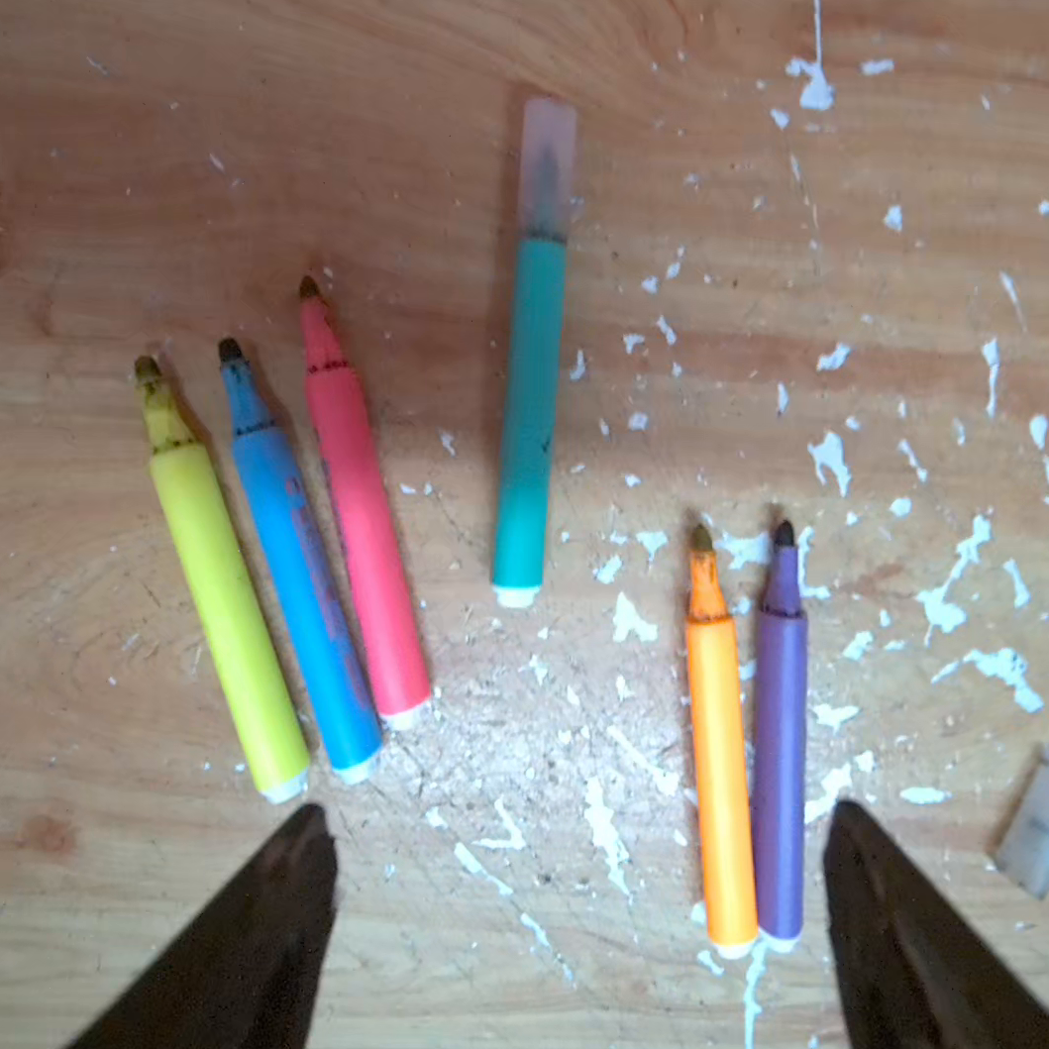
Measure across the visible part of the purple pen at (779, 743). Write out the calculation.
Real span: about 12.3 cm
Opposite edges: (778, 950), (782, 522)
Span in the image = sqrt((782 - 778)^2 + (950 - 522)^2) = 428 px
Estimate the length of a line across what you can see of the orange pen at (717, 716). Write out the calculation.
Real span: about 12.4 cm
Opposite edges: (703, 526), (735, 958)
Span in the image = sqrt((735 - 703)^2 + (958 - 526)^2) = 433 px
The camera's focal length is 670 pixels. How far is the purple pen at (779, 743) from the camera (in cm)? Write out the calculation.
Depth = focal length * real span / span in the image = 670 * 12.3 / 428 = 19.3 cm
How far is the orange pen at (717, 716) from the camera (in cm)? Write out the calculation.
Depth = focal length * real span / span in the image = 670 * 12.4 / 433 = 19.2 cm
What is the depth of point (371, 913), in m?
0.208
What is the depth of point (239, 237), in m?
0.194
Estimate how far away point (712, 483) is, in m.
0.209
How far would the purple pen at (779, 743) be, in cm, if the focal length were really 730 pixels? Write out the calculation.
Depth = focal length * real span / span in the image = 730 * 12.3 / 428 = 21.0 cm
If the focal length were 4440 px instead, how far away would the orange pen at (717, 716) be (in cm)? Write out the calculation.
Depth = focal length * real span / span in the image = 4440 * 12.4 / 433 = 127.2 cm
